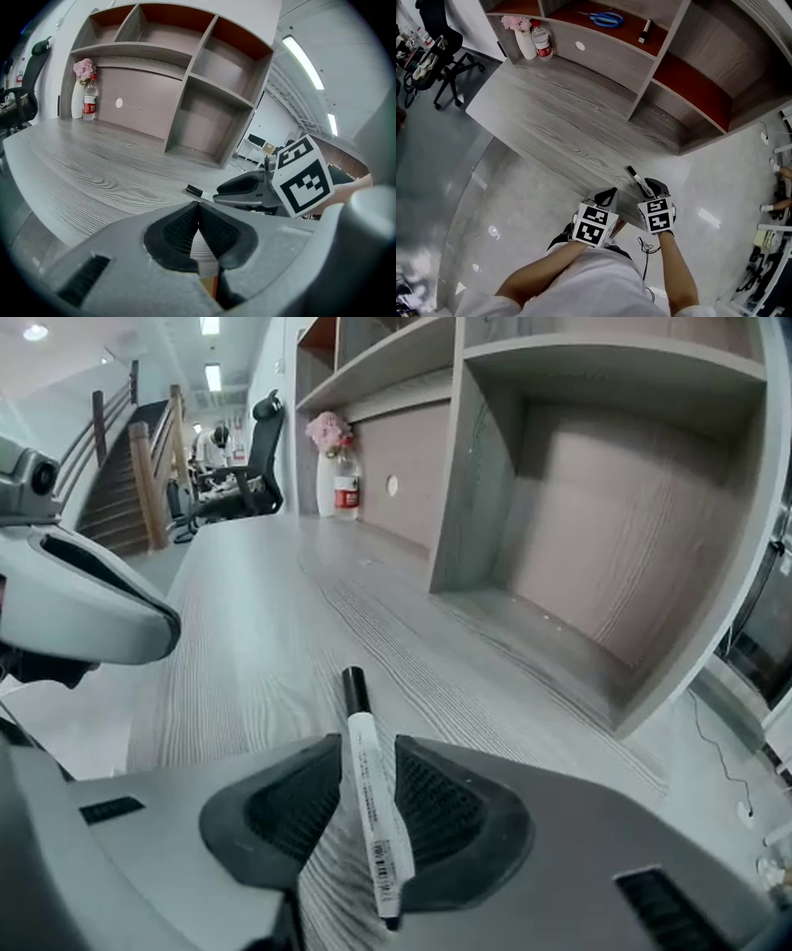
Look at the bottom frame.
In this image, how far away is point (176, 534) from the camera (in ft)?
6.051

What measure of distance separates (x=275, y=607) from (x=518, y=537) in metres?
0.330

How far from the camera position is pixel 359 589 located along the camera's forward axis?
0.921ft

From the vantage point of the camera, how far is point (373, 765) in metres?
0.112

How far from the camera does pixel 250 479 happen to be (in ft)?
3.480

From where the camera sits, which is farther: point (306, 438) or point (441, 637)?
point (306, 438)

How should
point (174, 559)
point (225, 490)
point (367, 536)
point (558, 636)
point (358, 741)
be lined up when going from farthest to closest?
point (174, 559)
point (225, 490)
point (367, 536)
point (558, 636)
point (358, 741)

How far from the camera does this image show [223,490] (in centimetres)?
100.7

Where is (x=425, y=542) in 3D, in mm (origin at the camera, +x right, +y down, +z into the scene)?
(63, -185, 452)

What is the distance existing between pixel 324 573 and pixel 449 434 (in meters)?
0.231

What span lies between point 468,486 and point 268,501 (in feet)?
4.910

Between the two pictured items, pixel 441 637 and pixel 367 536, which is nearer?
pixel 441 637

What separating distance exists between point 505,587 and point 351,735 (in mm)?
309

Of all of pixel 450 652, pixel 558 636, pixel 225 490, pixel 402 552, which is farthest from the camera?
pixel 225 490

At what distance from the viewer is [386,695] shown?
162mm

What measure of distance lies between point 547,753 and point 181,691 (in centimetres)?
26.6

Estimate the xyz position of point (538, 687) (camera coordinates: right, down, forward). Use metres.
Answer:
(0.122, 0.046, 0.185)

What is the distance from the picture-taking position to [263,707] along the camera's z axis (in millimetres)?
138

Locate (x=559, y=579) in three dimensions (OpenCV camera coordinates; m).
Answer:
(0.213, -0.068, 0.268)

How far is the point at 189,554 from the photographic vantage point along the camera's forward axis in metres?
0.346

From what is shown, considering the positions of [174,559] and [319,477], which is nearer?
[319,477]

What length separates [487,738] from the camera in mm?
144

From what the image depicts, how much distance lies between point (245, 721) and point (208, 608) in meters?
0.170
